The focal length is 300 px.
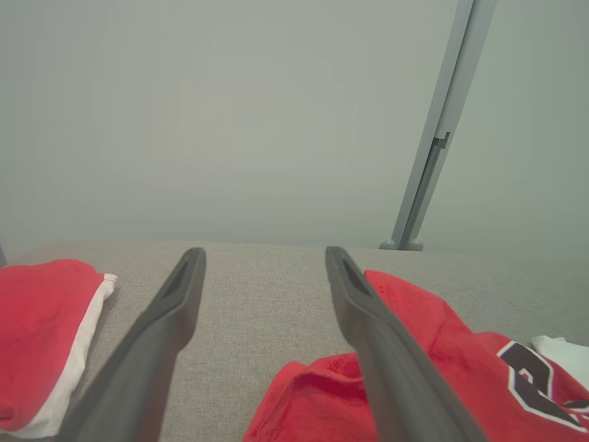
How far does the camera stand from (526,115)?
26.47 inches

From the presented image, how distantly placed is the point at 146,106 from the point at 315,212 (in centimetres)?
41.2

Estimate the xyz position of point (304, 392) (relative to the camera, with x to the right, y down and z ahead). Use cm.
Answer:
(0.6, 10.3, 17.7)

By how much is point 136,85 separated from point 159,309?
0.604m

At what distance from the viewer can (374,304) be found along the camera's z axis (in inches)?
3.12

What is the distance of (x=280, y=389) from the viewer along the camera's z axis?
17.9 centimetres

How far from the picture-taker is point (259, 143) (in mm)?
624

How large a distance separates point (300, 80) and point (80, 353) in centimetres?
55.4

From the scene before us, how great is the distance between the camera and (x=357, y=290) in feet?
0.277

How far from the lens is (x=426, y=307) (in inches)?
10.41

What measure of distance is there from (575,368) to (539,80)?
62.3 centimetres

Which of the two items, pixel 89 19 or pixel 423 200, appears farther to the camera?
pixel 423 200

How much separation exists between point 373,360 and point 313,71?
601 mm

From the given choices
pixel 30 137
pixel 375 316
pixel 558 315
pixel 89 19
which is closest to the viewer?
pixel 375 316

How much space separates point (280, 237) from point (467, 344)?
0.520 m

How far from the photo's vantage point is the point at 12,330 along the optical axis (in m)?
0.182

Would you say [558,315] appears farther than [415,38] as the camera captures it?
No

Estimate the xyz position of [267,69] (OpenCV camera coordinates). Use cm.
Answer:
(-5.1, -28.3, 56.9)

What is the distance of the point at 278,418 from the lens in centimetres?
17.2

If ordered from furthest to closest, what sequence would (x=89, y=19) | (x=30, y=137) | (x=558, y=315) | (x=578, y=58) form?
1. (x=578, y=58)
2. (x=30, y=137)
3. (x=89, y=19)
4. (x=558, y=315)

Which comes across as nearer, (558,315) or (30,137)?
(558,315)

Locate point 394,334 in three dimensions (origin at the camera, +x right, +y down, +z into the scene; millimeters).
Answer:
(23, 26, 70)

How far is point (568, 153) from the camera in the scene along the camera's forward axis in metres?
0.717
